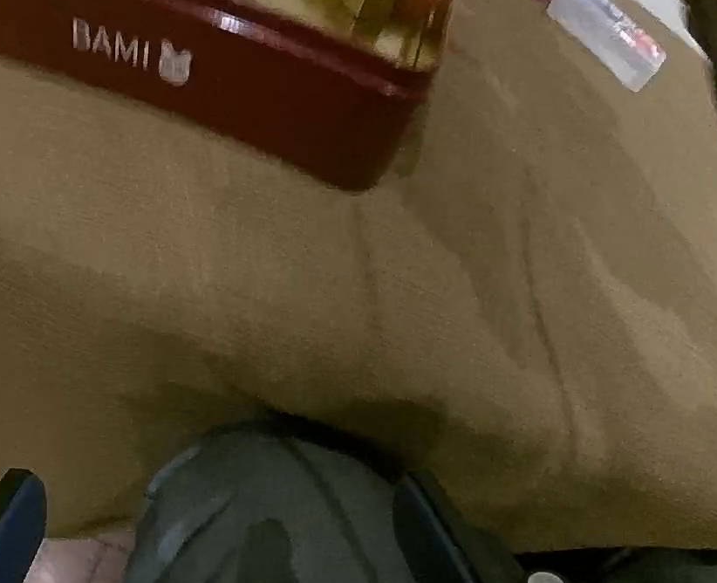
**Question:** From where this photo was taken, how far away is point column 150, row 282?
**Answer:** Roughly 0.141 m.

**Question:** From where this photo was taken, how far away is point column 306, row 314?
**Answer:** Roughly 0.154 m.

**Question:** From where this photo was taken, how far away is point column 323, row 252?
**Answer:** Roughly 0.165 m.

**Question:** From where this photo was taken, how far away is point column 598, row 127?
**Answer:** Roughly 0.283 m.

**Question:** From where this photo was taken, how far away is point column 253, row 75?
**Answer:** Roughly 0.142 m.

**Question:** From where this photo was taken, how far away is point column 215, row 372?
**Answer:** Roughly 0.158 m.

